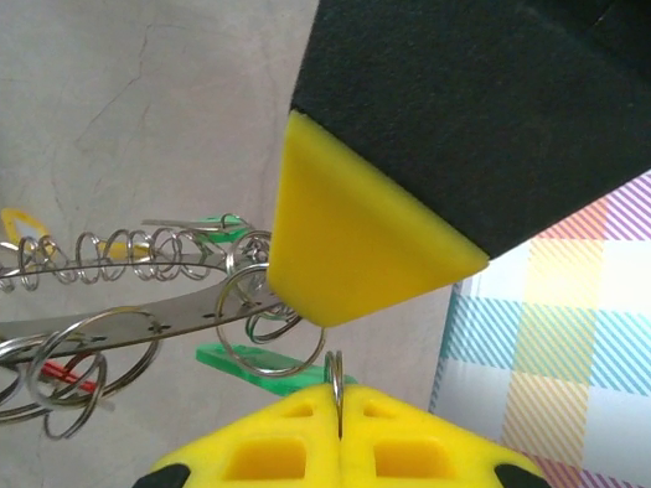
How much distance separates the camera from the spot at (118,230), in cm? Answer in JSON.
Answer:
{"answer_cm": 29.6}
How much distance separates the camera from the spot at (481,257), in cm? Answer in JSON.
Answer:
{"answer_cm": 6.7}
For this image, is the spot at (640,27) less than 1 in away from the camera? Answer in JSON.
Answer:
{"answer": false}
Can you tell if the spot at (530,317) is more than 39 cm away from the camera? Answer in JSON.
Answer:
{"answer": true}
